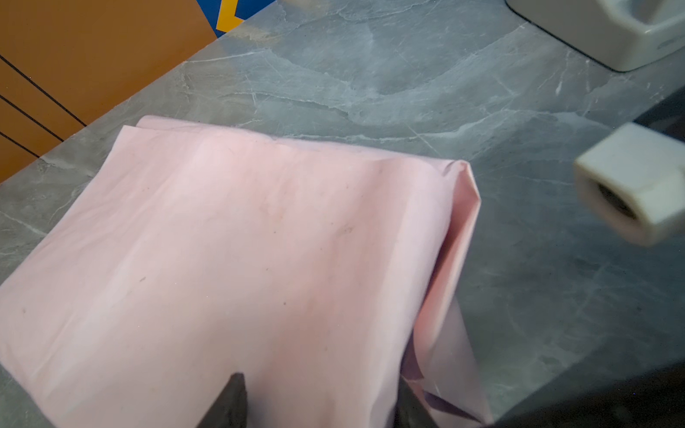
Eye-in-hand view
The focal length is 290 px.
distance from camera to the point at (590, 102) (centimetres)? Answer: It's roughly 20.3 cm from the lens.
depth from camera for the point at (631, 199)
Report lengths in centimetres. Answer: It's about 11.1 cm away.
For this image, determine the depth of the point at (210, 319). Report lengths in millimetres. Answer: 103 mm, roughly.
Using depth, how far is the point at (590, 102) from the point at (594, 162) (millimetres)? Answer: Straight line: 112 mm.
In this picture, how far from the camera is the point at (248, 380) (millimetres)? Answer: The depth is 88 mm.
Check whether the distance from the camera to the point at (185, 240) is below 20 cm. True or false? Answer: True.
